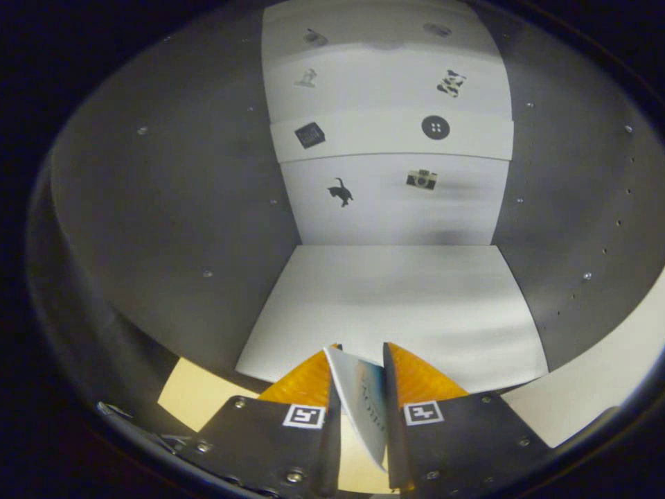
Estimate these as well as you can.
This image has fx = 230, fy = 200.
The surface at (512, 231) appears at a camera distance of 252 millimetres.
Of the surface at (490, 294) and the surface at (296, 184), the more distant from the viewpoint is the surface at (296, 184).
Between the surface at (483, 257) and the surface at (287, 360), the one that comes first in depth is the surface at (287, 360).
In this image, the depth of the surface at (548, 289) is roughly 163 millimetres.
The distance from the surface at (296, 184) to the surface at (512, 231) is 342 millimetres.
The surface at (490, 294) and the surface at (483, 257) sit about 81 millimetres from each other.
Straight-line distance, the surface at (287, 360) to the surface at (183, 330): 116 millimetres.
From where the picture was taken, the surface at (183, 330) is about 160 millimetres away.
